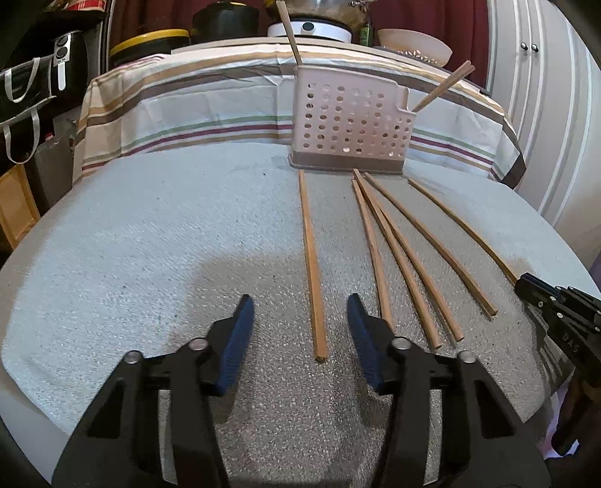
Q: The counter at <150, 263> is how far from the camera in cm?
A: 15.3 centimeters
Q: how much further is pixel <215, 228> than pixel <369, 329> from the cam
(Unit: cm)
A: 10.3 centimeters
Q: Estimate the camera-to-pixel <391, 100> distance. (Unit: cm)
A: 25.6 centimeters
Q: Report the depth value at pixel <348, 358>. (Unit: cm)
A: 11.3 centimeters
